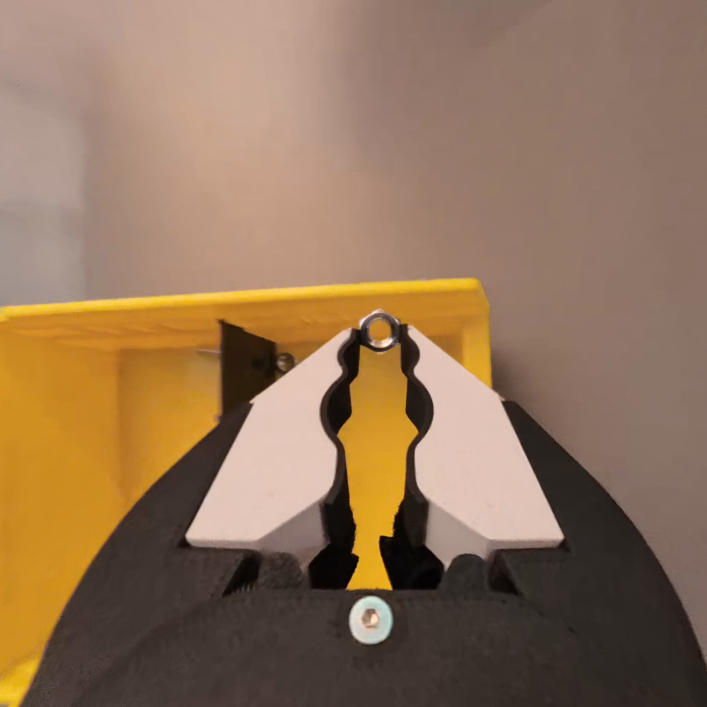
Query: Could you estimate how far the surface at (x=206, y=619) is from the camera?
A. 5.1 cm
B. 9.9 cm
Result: A
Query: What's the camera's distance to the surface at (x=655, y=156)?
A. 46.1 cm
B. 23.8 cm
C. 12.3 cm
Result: B
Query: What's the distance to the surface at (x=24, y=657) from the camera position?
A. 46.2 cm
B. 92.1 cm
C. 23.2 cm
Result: C
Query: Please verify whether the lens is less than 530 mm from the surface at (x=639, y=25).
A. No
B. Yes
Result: B
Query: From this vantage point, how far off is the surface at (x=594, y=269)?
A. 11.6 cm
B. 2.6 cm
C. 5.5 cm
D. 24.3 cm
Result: D
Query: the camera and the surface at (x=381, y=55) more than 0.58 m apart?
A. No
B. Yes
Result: A
